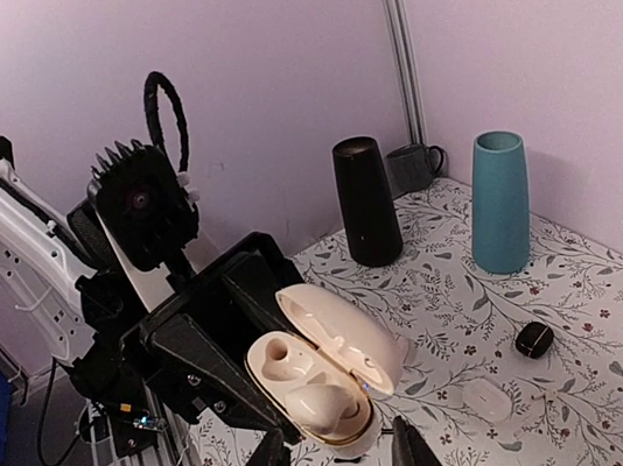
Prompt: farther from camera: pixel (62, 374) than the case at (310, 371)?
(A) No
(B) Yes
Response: B

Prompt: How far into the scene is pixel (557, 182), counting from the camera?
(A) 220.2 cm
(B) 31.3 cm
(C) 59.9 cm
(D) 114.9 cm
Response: C

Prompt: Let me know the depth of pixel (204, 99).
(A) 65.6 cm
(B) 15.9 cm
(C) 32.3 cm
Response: A

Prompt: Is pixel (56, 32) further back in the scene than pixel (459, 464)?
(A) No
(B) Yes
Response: B

